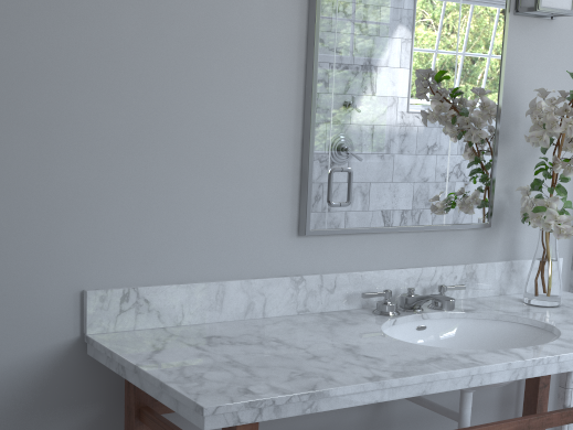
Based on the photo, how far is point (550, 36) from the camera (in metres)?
3.10

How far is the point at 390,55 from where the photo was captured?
2.75 metres

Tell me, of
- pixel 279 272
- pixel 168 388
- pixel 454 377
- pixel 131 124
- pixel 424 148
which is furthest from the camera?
pixel 424 148

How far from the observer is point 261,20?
100 inches

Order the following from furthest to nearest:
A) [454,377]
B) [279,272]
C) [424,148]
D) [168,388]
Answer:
[424,148] → [279,272] → [454,377] → [168,388]

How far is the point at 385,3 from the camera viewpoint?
272 cm

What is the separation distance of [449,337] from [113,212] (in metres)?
1.06

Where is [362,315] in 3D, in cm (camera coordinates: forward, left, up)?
(272, -21, -28)

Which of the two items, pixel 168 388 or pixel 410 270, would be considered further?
pixel 410 270

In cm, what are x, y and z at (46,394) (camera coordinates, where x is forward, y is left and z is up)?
(236, 58, -43)

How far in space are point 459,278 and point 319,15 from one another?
0.93 meters

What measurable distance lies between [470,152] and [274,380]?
1199 millimetres

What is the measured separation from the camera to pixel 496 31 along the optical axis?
2945 mm

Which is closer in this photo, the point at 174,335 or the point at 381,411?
the point at 174,335

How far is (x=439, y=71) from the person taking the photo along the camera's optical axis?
2.85 m

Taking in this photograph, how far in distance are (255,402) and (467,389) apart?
820 mm

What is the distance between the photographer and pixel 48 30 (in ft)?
7.43

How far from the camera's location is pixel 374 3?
8.86ft

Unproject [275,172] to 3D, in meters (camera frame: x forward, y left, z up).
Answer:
(2.63, 0.03, 0.11)

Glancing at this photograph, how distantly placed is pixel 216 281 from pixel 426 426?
0.93 meters

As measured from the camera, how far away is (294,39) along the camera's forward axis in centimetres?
261

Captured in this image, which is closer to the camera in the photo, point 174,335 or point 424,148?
point 174,335

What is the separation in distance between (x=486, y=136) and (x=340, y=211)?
0.57 metres
